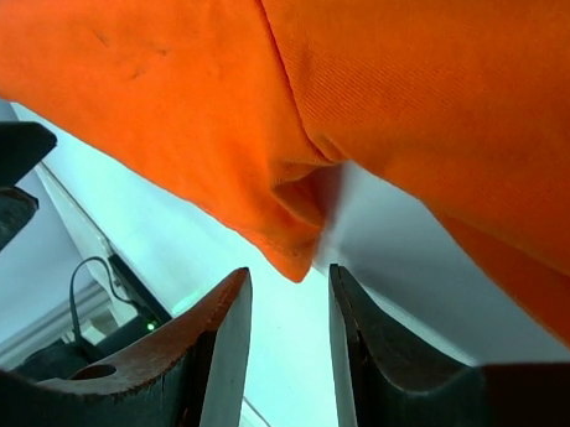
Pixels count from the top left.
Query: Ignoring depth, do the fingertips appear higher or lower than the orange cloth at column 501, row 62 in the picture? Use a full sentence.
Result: The fingertips are lower in the picture.
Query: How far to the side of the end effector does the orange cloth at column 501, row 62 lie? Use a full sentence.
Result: To line the gripper up with the orange cloth at column 501, row 62, it needs to move 0.032 meters right.
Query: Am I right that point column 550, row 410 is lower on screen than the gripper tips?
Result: Yes.
